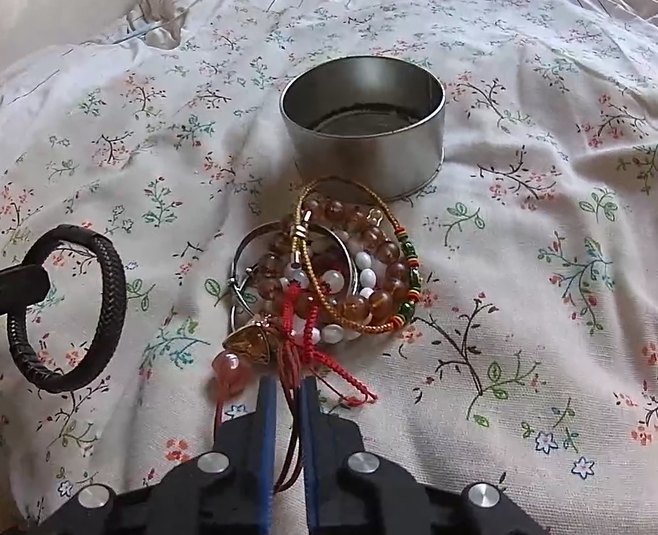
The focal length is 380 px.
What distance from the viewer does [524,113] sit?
24.6cm

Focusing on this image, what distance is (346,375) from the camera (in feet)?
0.480

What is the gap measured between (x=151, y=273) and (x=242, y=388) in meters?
0.112

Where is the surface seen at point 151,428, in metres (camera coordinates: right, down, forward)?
(-0.071, 0.064, 0.133)

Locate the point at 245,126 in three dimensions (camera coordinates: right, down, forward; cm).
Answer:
(-7.4, -13.0, 32.8)

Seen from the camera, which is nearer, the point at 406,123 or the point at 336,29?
the point at 406,123

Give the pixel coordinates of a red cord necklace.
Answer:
[296, 352]

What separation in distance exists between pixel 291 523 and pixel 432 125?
19.5 cm

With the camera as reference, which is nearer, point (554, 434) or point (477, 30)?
point (554, 434)

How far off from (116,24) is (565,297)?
90.8cm

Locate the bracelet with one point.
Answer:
[113,302]

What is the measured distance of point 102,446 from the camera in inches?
5.73

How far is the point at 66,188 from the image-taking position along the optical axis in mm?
298

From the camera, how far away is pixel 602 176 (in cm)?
19.1

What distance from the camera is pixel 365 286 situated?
0.183 m

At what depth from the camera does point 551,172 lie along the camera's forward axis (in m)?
0.204

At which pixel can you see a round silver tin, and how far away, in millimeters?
[364, 125], 262 millimeters

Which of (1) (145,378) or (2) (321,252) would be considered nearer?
(1) (145,378)

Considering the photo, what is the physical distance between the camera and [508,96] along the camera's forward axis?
0.833ft

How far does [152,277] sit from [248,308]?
0.080 metres
